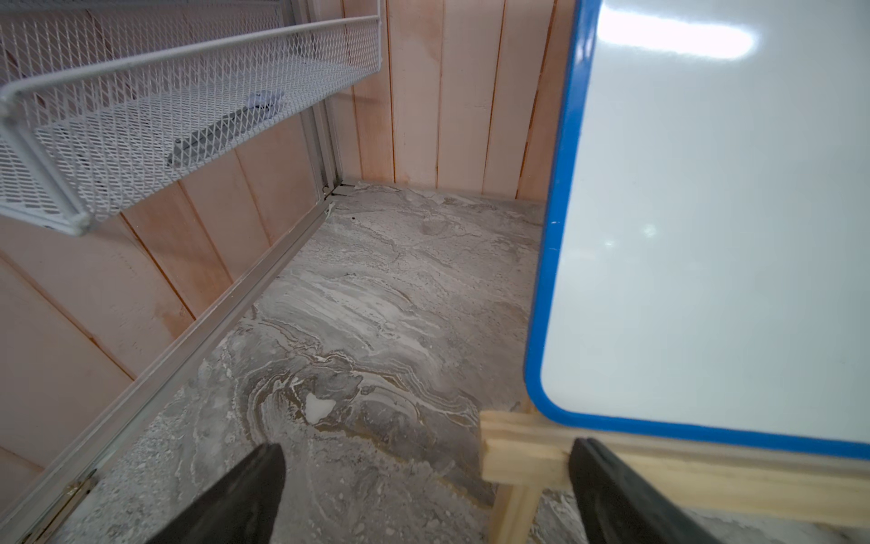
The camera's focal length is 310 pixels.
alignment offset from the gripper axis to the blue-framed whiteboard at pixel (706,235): Right by 8 cm and up by 6 cm.
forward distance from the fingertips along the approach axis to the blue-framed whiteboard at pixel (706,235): 2 cm.
